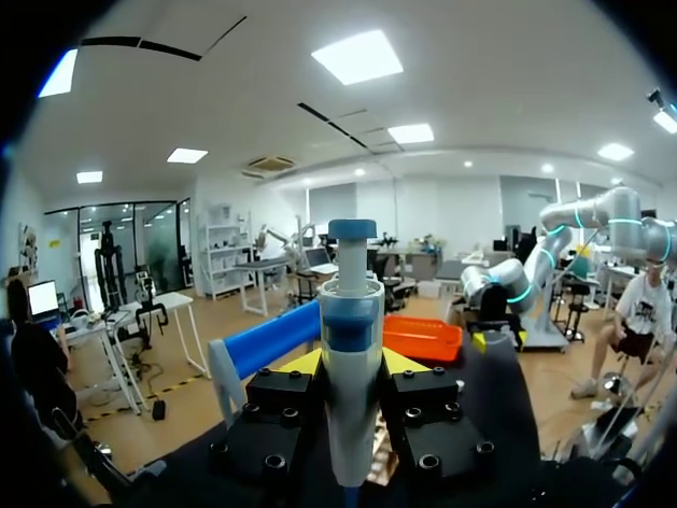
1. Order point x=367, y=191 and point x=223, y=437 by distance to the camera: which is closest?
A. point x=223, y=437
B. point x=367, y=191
A
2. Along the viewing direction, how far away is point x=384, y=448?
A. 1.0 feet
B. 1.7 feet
A
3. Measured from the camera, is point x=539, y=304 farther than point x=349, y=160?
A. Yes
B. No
B
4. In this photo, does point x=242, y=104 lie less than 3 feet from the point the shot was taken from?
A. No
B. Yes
A
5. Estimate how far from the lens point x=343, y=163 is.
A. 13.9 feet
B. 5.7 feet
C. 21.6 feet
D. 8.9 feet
A
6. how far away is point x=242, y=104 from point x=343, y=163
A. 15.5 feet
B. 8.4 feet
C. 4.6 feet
B
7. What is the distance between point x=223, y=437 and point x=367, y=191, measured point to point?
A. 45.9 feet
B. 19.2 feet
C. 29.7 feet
B
